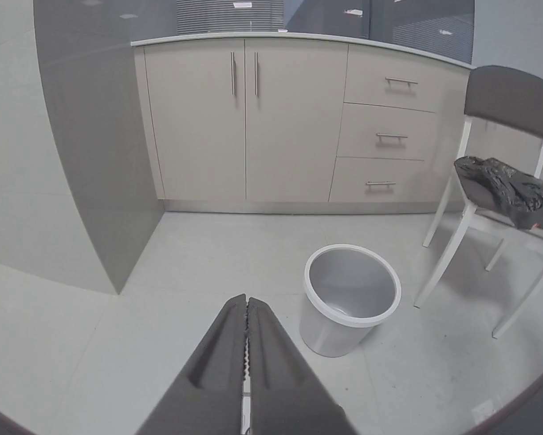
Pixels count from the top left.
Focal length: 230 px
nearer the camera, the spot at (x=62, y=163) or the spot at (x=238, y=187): The spot at (x=62, y=163)
